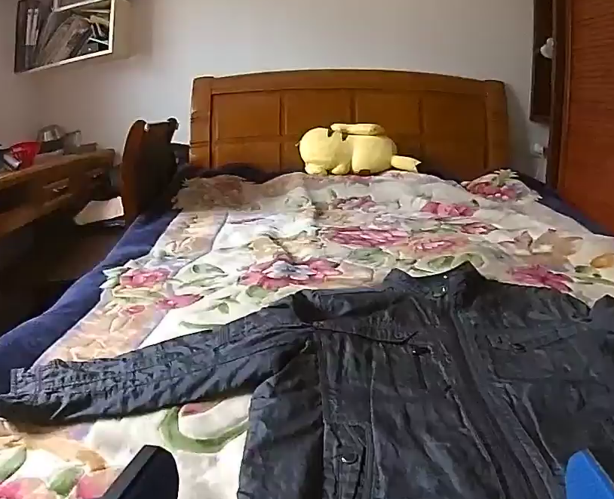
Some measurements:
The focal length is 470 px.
Guess how far the point at [492, 406] is from the lens. Roughly is fine. Answer: 0.4m
Find the distance between the point at [444, 248] and the point at [535, 41]. Roughly is fine. Answer: 1.5m
Out of the point at [53, 164] and the point at [444, 248], which one is the farther away? Answer: the point at [53, 164]
Depth reading at the point at [91, 275]? Roughly is fine. Answer: 1.0m
From the point at [53, 116], how far is the point at [53, 164]? Roughly is fine. Answer: 0.6m
